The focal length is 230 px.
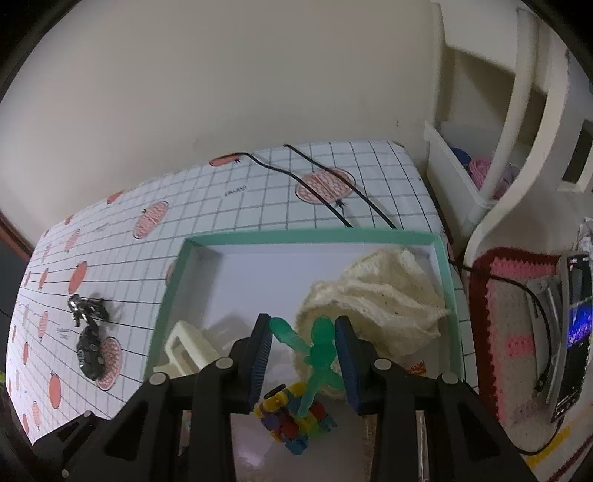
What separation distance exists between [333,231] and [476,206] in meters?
0.191

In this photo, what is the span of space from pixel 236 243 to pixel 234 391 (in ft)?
0.506

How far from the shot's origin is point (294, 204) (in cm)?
24.6

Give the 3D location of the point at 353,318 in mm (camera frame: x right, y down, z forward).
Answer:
(31, 34, 129)

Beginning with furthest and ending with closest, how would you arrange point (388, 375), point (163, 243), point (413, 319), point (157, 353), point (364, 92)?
point (364, 92) > point (163, 243) > point (157, 353) > point (413, 319) > point (388, 375)

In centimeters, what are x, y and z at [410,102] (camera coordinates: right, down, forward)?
(18.5, -27.0, 28.4)

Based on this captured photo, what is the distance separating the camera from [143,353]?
179 mm

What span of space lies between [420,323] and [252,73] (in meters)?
0.394

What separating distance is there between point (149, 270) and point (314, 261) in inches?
7.82

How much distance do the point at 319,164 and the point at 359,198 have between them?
7.6cm

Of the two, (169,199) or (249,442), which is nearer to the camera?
(249,442)

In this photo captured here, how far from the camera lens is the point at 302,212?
23.8 centimetres

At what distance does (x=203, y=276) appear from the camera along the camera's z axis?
0.210 m

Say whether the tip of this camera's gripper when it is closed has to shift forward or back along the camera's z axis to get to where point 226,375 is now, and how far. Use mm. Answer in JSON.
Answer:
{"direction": "back", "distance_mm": 59}

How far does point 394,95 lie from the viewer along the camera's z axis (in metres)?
0.281

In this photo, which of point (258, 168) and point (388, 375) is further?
point (258, 168)

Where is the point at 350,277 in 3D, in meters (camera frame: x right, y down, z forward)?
(0.033, 0.011, 0.147)

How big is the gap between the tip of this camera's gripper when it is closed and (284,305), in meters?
0.054

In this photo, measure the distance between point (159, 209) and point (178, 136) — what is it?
7.24 inches

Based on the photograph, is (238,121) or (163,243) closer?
(163,243)

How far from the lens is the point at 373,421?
0.353ft

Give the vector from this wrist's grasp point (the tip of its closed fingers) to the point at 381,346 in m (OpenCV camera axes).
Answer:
(0.048, 0.015, -0.003)

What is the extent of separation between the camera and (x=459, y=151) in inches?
12.07

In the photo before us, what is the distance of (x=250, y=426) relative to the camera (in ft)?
0.441

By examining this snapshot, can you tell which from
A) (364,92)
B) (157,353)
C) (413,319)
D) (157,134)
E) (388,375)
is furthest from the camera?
(157,134)

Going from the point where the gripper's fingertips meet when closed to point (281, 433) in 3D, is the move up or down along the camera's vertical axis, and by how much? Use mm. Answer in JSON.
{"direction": "down", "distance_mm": 61}

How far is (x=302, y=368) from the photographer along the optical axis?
0.129 meters
